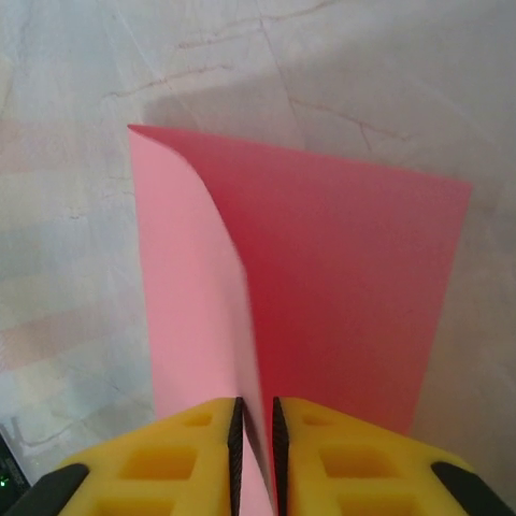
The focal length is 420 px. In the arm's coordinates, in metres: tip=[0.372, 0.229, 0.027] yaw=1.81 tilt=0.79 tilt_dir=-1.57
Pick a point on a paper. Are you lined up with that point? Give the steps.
Paper: pixel (343, 244)
Where the gripper would land if it went straight down: (258, 418)
Offset right in the image ≈ 0.012 m
Offset up in the image ≈ 0.039 m
Image right, in the arm's axes = (cos(yaw), sin(yaw)) = (cos(1.81), sin(1.81)) = (-0.237, 0.972)
Image up, in the arm's axes = (-sin(yaw), cos(yaw)) = (-0.972, -0.237)
Move = offset right × image right + offset up × image up = 0.012 × (-0.237, 0.972) + 0.039 × (-0.972, -0.237) = (-0.041, 0.002) m
New position = tip + move = (0.372, 0.229) + (-0.041, 0.002) = (0.331, 0.231) m
Distance to move = √((-0.041)² + 0.002²) = 0.041 m
Lined up (within 0.02 m)? 0.041 ≥ 0.02, so no
